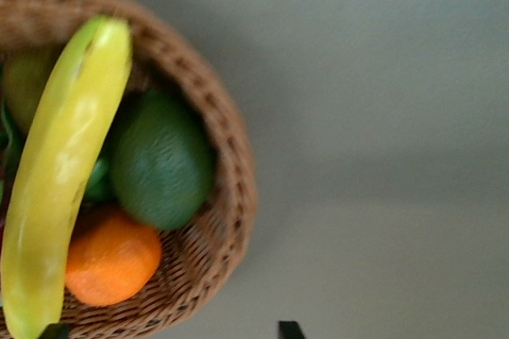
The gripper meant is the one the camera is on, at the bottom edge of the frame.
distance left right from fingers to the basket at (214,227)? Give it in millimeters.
20 mm to the right.

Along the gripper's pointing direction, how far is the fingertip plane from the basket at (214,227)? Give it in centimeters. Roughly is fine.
12 cm.

